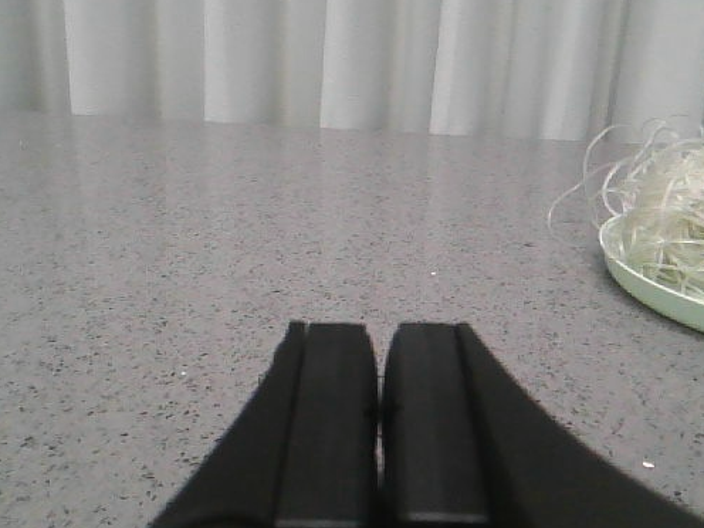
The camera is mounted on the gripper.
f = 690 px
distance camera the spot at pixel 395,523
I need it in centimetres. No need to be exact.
Its depth is about 8 centimetres.

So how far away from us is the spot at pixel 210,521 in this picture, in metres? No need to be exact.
0.07 metres.

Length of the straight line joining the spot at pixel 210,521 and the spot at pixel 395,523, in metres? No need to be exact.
That's roughly 0.02 metres.

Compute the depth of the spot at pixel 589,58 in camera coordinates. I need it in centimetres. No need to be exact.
I'd estimate 75 centimetres.

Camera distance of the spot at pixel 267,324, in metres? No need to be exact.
The depth is 0.36 metres.

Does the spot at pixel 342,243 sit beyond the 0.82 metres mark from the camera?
no

